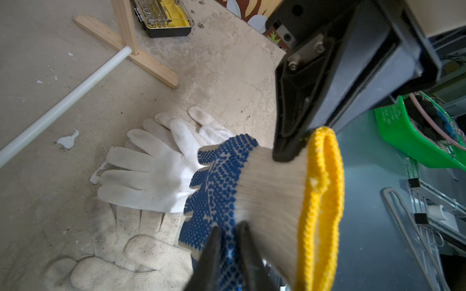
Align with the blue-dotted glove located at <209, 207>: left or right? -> Left
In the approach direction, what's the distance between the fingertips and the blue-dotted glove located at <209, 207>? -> 1.4 cm
